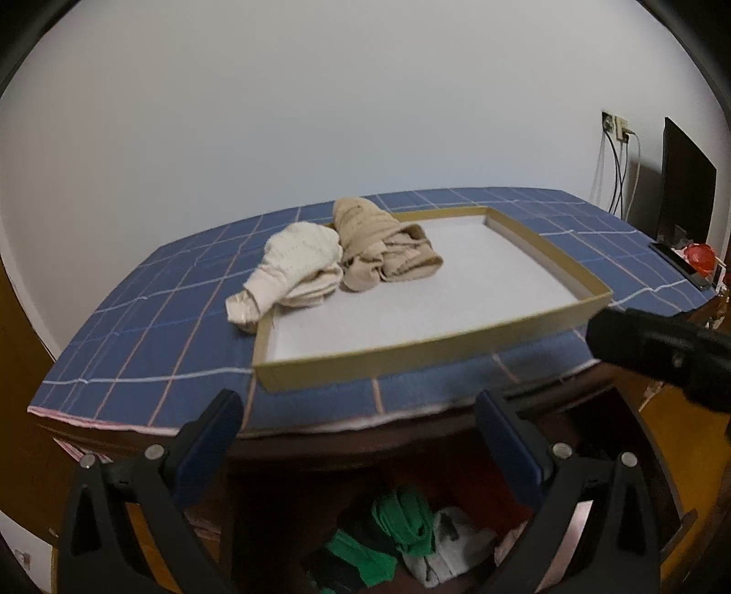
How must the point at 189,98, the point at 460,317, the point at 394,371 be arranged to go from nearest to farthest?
the point at 394,371 → the point at 460,317 → the point at 189,98

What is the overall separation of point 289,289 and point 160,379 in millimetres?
147

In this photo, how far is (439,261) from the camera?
276mm

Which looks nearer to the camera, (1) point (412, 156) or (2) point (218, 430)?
(2) point (218, 430)

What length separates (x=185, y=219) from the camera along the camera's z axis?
0.580 metres

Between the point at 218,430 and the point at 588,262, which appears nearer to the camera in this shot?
the point at 218,430

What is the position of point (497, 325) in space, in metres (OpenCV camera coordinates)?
(0.089, 0.009, 0.165)

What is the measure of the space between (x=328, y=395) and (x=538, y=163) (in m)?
0.791

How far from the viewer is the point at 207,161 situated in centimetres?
51.1

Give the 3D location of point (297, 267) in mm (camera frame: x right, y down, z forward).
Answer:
(-48, -33, 216)

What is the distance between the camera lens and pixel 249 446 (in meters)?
0.149

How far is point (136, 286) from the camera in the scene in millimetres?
397

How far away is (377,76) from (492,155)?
0.336 metres

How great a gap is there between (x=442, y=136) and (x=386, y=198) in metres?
0.207

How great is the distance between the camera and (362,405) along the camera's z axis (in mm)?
162

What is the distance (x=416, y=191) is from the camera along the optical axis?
61.0 cm

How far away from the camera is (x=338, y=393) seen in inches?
6.73

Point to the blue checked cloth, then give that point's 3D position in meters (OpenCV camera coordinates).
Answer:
(151,320), at (-0.262, 0.012, 0.287)
